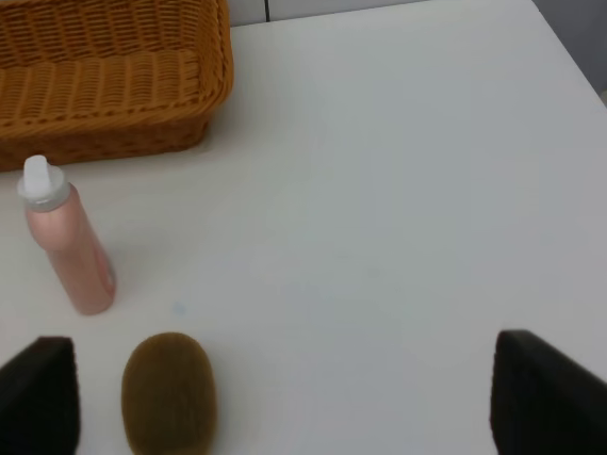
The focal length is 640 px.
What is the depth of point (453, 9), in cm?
64.6
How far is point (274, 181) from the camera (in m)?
0.512
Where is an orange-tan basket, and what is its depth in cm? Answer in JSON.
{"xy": [74, 71], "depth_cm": 62.7}
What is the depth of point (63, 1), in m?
0.596
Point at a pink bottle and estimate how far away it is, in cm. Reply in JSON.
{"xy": [69, 241], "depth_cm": 38.4}
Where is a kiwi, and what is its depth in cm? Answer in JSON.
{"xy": [167, 391], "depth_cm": 36.6}
